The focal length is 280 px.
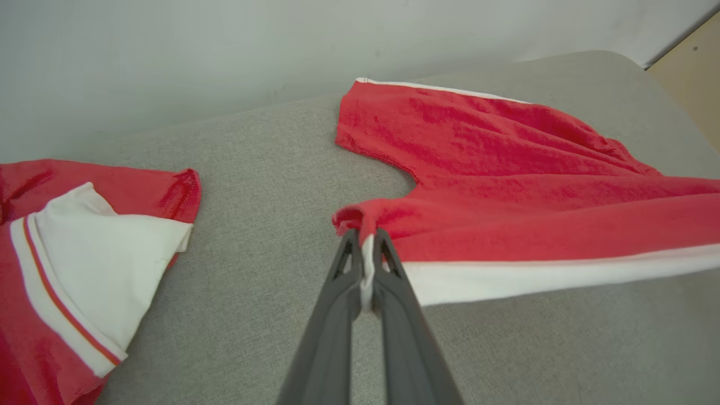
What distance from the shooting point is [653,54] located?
0.994 metres

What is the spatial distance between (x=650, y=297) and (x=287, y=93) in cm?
57.0

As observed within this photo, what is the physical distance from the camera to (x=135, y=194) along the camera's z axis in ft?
0.709

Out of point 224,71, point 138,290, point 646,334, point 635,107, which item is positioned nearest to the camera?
point 138,290

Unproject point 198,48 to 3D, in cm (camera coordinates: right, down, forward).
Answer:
(-21.1, -19.5, 36.2)

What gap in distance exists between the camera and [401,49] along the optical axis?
0.511 meters

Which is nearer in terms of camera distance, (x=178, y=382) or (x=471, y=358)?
(x=178, y=382)

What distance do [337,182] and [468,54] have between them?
0.512 m

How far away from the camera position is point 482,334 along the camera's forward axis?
0.226 meters

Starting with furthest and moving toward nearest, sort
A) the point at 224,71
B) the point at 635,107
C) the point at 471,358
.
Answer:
the point at 635,107
the point at 224,71
the point at 471,358

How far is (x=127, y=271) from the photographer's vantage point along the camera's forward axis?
0.589ft

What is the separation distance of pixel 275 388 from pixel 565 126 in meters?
0.370

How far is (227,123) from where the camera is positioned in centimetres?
28.6

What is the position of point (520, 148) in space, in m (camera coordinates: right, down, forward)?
(0.162, -0.047, 0.277)

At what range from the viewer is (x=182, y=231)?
0.202 m

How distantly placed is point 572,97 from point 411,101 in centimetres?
31.6

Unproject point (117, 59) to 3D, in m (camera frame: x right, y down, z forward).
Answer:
(-0.298, -0.169, 0.332)

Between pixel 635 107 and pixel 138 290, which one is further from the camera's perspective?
pixel 635 107

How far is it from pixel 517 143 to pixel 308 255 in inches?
9.04

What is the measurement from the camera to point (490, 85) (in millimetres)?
404

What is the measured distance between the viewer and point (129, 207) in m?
0.210

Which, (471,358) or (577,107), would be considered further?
(577,107)

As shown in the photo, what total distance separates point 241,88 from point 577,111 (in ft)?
1.716
